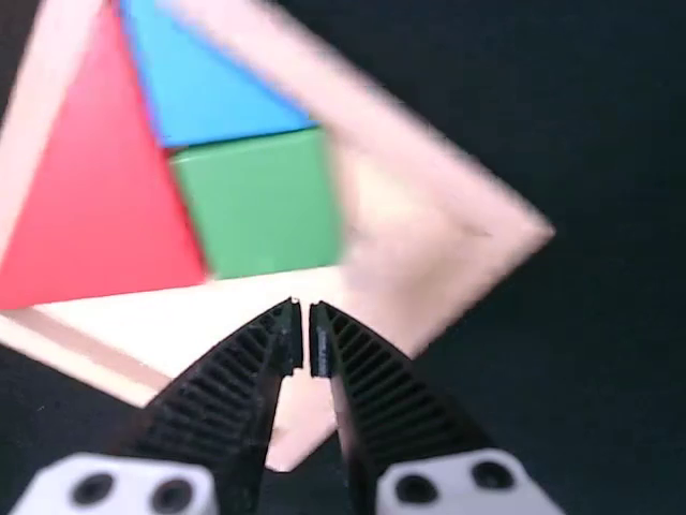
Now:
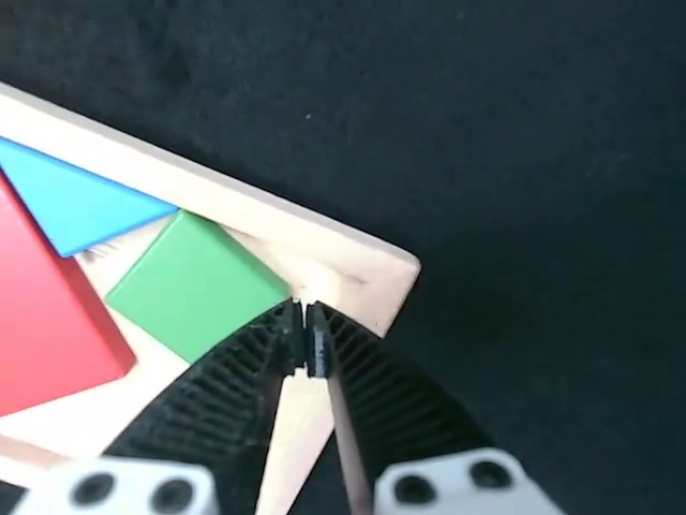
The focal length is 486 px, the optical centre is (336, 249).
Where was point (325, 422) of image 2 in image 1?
hidden
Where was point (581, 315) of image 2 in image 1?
[684, 288]
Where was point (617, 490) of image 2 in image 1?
[650, 453]
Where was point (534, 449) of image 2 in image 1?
[589, 406]
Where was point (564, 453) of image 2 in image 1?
[615, 413]
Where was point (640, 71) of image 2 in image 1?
out of view
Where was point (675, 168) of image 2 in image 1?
out of view
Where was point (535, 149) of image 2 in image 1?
out of view
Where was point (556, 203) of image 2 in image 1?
out of view
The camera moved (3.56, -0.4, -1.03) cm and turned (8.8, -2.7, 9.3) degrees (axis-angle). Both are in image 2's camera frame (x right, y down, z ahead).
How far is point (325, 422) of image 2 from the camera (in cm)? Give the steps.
Match in image 1: hidden, so can't triangulate
Depth ≈ 15.0 cm
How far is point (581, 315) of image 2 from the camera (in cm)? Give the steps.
Match in image 1: (684, 288)
Lens distortion: small
Corrected for the turn = (684, 288) rotated by (-8.8, 2.7, -9.3) degrees = (734, 305)
Shift in x = 734 − 581 = 153 px
Pixels from centre = 734 − 336 = 398 px
Depth = (focal length × move right − pixels from centre × move ahead) / shift = (486 × 3.56 − 398 × (-1.03)) / 153 = (1730.16 − (-409.94)) / 153 = 2140.1 / 153 = 14.0 cm
